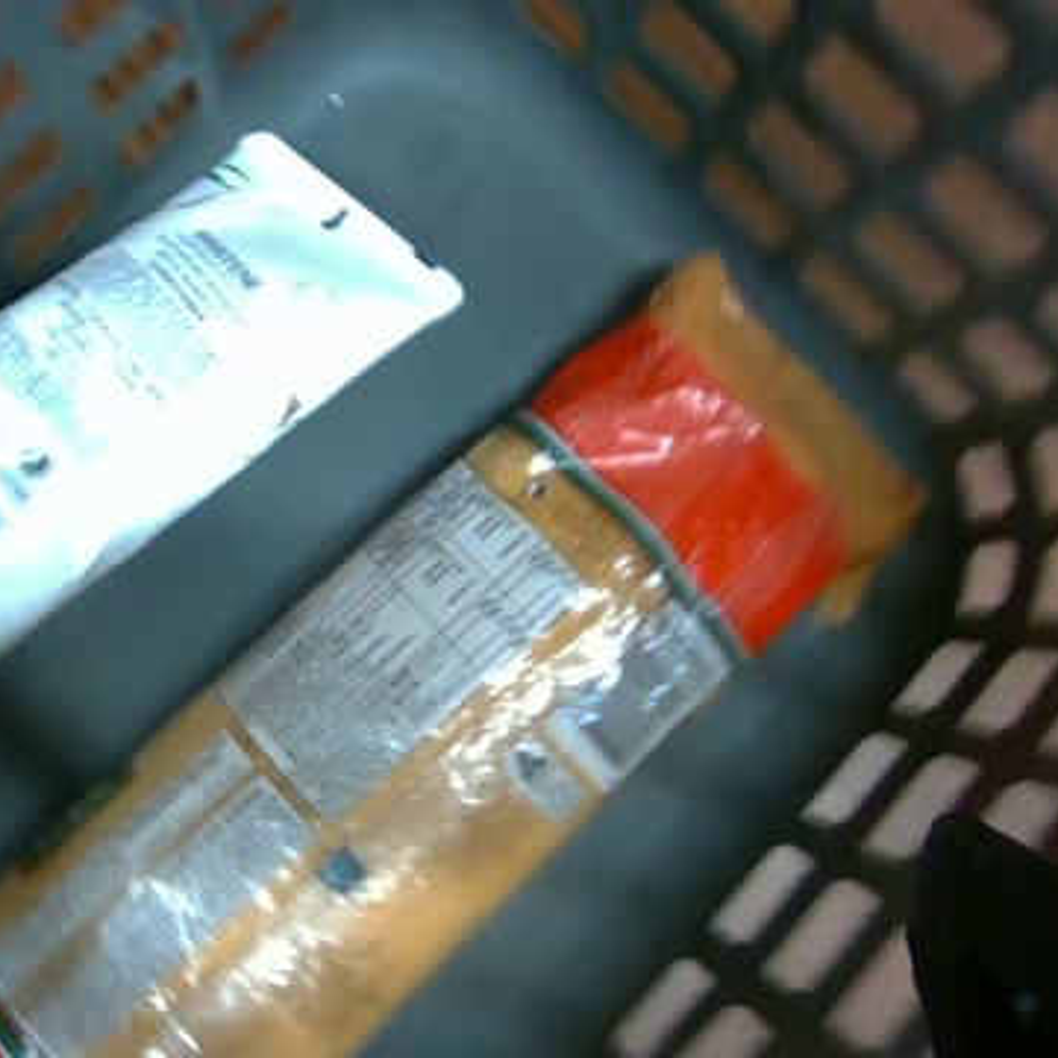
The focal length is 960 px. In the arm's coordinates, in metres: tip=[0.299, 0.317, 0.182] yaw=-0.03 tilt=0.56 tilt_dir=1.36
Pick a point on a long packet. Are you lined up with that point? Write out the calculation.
Long packet: pixel (362, 789)
Going straight down, the gripper lands at: (326, 730)
Offset right in the picture ≈ 0.008 m
Offset up in the picture ≈ -0.013 m
Picture right, in the arm's axes = (cos(yaw), sin(yaw)) = (cos(-0.03), sin(-0.03)) = (1.000, -0.030)
Picture up, in the arm's axes = (-sin(yaw), cos(yaw)) = (0.030, 1.000)
Move = offset right · picture right + offset up · picture up = 0.008 · (1.000, -0.030) + (-0.013) · (0.030, 1.000) = (0.008, -0.013) m
New position = tip + move = (0.299, 0.317) + (0.008, -0.013) = (0.307, 0.304) m
Distance to move = √(0.008² + (-0.013)²) = 0.015 m
Lined up (within 0.02 m)? 0.015 < 0.02, so yes
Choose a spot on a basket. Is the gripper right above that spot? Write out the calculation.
Basket: pixel (1000, 186)
Going straight down, the gripper lands at: (326, 730)
Offset right in the picture ≈ 0.133 m
Offset up in the picture ≈ 0.116 m
Picture right, in the arm's axes = (cos(yaw), sin(yaw)) = (cos(-0.03), sin(-0.03)) = (1.000, -0.030)
Picture up, in the arm's axes = (-sin(yaw), cos(yaw)) = (0.030, 1.000)
Move = offset right · picture right + offset up · picture up = 0.133 · (1.000, -0.030) + 0.116 · (0.030, 1.000) = (0.136, 0.112) m
New position = tip + move = (0.299, 0.317) + (0.136, 0.112) = (0.435, 0.429) m
Distance to move = √(0.136² + 0.112²) = 0.176 m
Lined up (within 0.02 m)? 0.176 ≥ 0.02, so no
